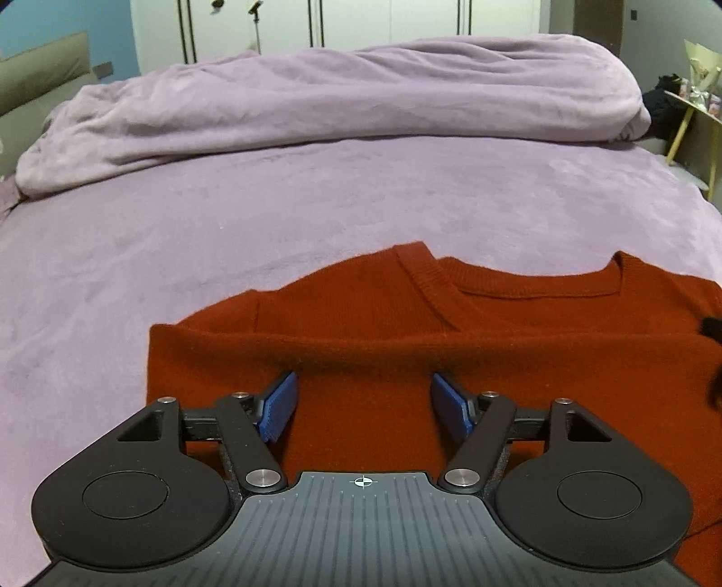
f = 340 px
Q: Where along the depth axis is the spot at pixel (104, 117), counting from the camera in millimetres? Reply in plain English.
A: 492 millimeters, roughly.
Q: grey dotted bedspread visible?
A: no
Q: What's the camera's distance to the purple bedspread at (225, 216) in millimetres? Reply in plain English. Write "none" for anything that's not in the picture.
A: Roughly 307 millimeters from the viewpoint.
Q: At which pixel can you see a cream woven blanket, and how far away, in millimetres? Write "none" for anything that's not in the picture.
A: none
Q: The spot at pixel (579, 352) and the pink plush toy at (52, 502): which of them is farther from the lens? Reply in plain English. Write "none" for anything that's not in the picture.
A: none
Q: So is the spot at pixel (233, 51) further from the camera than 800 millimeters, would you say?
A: yes
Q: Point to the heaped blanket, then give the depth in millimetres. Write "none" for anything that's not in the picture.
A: (315, 94), 439 millimeters
